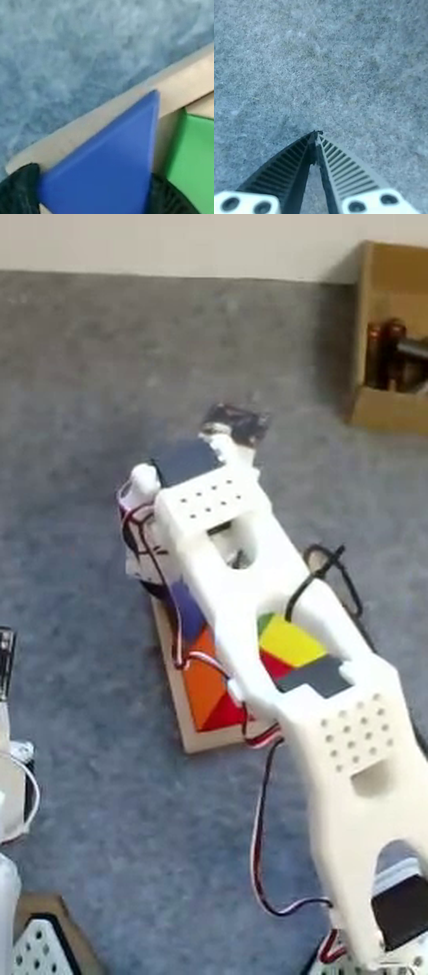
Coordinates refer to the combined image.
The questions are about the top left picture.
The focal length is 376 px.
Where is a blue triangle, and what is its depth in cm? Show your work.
Pixel: (105, 187)
Opposite edges: (42, 176), (148, 191)
Apparent size = √((148 - 42)² + (191 - 176)²) = 107 px
Real size ≈ 3.1 cm
Depth = focal length × real size / apparent size = 376 × 3.1 / 107 = 10.9 cm
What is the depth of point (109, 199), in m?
0.112
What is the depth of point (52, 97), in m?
0.118
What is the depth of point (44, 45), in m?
0.111
